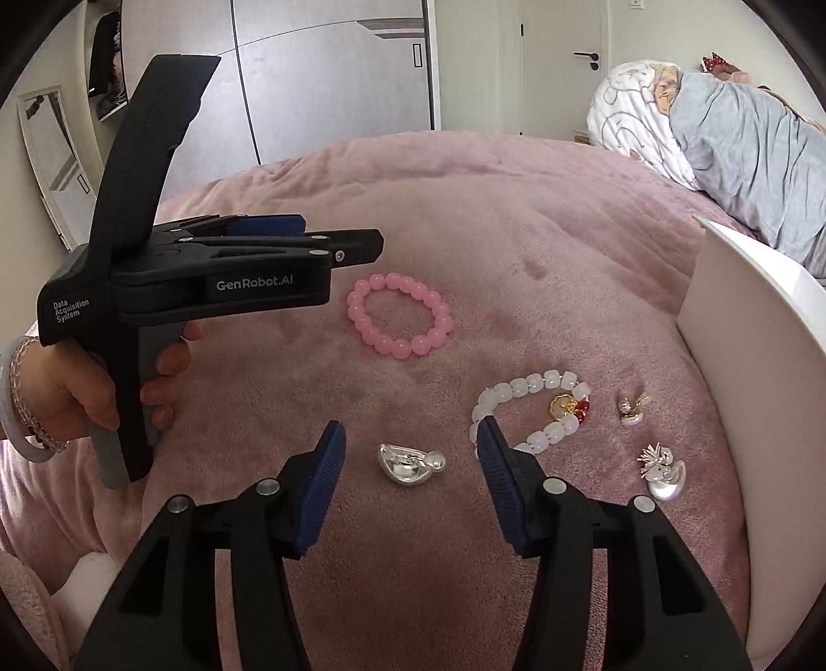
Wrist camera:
**How far off is the pink bedspread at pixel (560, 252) from whoever took this picture, in inches?**
10.2

**How far off is the small silver charm at pixel (408, 467) from whoever took this picture, in inches?**
5.2

**I'm curious how long the small silver charm at pixel (408, 467) is. In inches, please.**
1.1

**In three-dimensional space, how far apart are the pink bedspread at pixel (560, 252) and the small silver charm at pixel (408, 467), in inches?**
9.2

